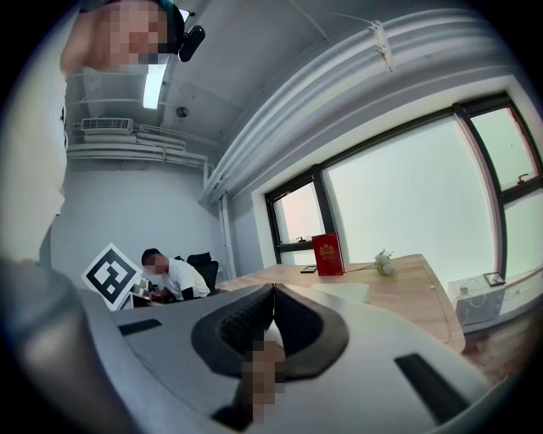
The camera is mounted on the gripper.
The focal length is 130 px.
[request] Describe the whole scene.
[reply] A wide-angle view shows an office-like room with white walls, exposed pipes along the ceiling and large windows on the right. A wooden table holds an upright red item and a small plant, while a person in a white top leans forward in the background. Part of another person is visible close up at the left edge, and the gripper fills the bottom of the view.
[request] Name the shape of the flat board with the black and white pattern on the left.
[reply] A square, tilted like a diamond.
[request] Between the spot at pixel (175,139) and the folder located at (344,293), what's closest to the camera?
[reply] folder located at (344,293)
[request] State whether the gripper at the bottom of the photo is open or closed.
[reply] I can't tell for sure, because the area between its jaws is partly blurred out.
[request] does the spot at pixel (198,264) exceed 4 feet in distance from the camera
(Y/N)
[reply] Y
